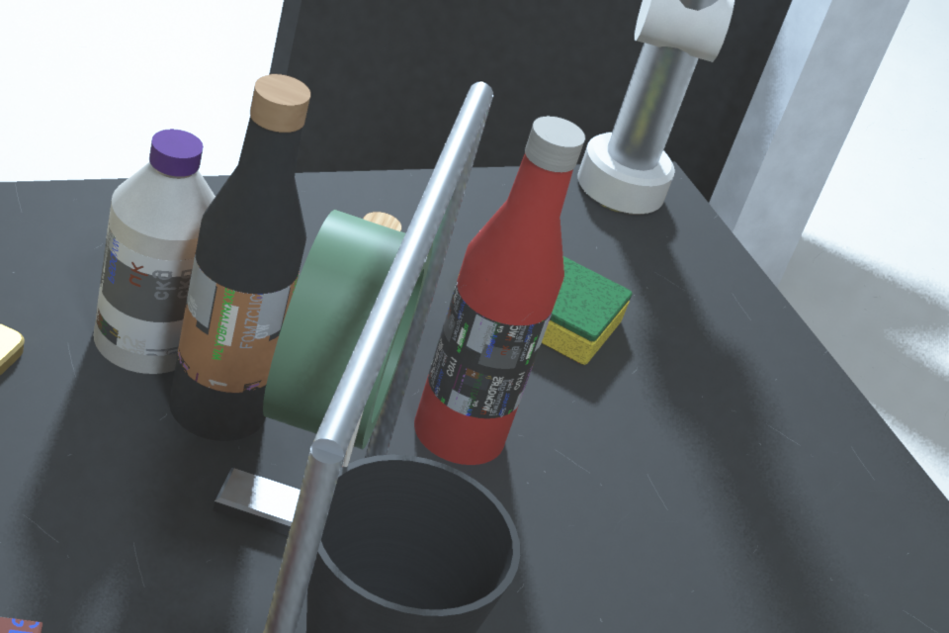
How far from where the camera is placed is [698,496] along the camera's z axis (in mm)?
1033

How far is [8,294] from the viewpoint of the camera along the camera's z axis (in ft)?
3.34

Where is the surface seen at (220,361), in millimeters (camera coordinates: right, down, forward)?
(-147, 26, 925)

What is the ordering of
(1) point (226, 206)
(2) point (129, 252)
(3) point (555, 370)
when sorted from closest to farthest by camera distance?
1. (1) point (226, 206)
2. (2) point (129, 252)
3. (3) point (555, 370)

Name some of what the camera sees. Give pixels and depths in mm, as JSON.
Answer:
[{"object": "bottle", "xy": [500, 307], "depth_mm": 924}]

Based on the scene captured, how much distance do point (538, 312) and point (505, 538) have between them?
30.2 cm

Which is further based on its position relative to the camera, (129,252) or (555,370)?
(555,370)

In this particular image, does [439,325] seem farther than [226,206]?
Yes

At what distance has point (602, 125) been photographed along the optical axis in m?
2.31

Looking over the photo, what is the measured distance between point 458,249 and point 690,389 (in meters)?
0.20

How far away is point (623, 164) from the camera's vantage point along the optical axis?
1263 mm

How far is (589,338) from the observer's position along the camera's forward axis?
1.09m

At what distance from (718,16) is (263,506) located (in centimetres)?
51.8

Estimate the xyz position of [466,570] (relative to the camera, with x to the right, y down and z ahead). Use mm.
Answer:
(-4, 106, 668)

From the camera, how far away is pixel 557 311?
1103 millimetres

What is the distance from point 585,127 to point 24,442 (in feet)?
4.85

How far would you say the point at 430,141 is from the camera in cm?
220.1

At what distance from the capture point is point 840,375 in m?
1.18
